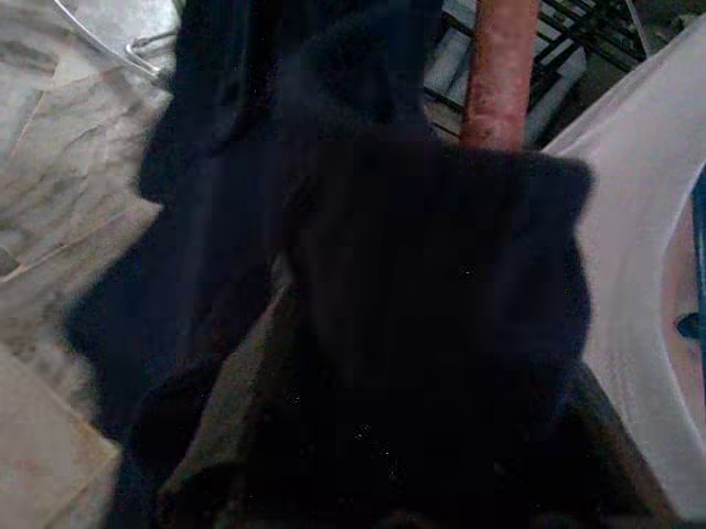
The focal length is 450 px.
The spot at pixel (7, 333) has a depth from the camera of 64 cm.
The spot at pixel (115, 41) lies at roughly 100 cm from the camera.
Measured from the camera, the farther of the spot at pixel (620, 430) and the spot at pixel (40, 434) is the spot at pixel (40, 434).
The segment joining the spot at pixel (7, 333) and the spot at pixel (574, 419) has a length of 79 cm.
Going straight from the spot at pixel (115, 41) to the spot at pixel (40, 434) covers 84 cm.
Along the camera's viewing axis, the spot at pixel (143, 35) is 104 cm out.
